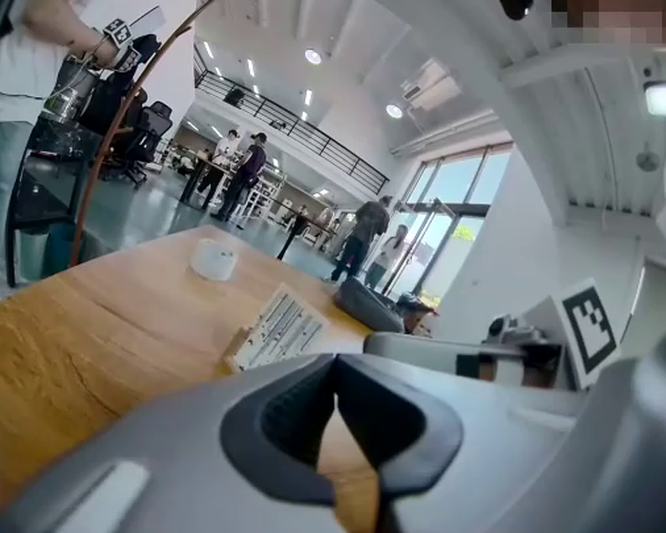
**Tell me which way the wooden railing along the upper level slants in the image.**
The railing is black metal, and it slants down to the right.

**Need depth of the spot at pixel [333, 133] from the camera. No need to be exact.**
Approximately 17 feet.

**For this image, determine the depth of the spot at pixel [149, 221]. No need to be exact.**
It's 5 feet away.

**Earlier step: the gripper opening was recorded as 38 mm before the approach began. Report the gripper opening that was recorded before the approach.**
The recorded gripper opening was 38 mm.

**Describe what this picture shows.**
A gripper with dark fingers is at a wooden table holding a roll of clear tape and a printed label, in a bright, high-ceilinged workspace with people standing in the background.

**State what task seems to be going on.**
The gripper seems to be handling items on a tabletop, though the exact task isn't clear.

